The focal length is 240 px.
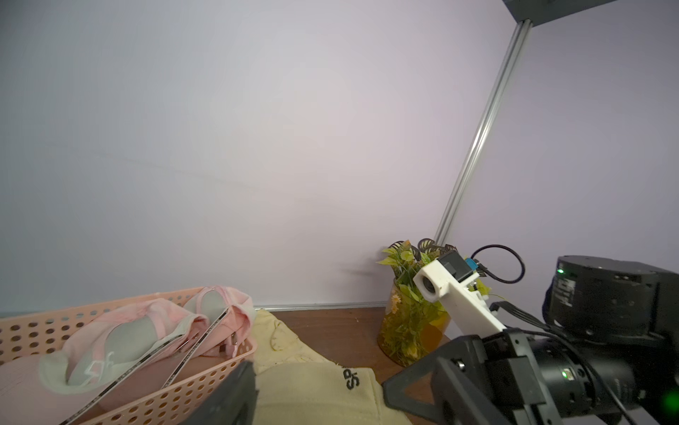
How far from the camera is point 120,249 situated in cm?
45.9

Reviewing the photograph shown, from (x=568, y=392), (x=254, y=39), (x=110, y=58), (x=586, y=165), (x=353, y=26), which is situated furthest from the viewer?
(x=586, y=165)

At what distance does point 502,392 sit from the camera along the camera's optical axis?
0.168 meters

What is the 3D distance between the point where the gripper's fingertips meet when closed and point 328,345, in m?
0.522

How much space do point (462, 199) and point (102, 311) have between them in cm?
94.3

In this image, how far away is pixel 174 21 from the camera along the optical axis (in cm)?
38.9

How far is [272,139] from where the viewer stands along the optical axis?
1.706 ft

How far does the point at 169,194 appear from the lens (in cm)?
46.9

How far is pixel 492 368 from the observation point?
0.589 ft

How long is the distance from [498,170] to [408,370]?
0.735 m

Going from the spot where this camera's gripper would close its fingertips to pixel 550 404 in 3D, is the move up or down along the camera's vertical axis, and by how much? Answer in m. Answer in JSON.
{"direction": "down", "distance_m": 0.054}

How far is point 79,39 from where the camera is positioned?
0.346m

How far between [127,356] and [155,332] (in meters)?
0.042

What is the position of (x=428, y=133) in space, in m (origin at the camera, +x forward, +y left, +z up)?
(0.701, -0.261, 0.268)

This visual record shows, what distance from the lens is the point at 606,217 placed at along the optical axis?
1.723ft

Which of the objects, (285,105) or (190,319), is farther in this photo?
(285,105)

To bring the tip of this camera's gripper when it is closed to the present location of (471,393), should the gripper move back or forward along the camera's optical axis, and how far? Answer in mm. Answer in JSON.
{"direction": "back", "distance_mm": 21}

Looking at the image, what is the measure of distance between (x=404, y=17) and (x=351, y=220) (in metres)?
0.470

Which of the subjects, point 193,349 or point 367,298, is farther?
point 367,298

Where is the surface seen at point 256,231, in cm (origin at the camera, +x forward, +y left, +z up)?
(57.4, 20.2, -0.2)

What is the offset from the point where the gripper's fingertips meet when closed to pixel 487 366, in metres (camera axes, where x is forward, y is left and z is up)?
(0.090, -0.115, -0.047)

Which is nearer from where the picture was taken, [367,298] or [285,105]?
[285,105]

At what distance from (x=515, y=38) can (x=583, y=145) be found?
0.361m

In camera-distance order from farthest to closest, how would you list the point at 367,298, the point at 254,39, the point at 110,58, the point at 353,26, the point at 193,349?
the point at 367,298, the point at 353,26, the point at 254,39, the point at 110,58, the point at 193,349

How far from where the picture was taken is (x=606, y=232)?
1.716 ft

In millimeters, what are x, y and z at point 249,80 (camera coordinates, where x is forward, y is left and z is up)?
(464, 177, 274)

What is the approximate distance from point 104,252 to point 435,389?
599 mm
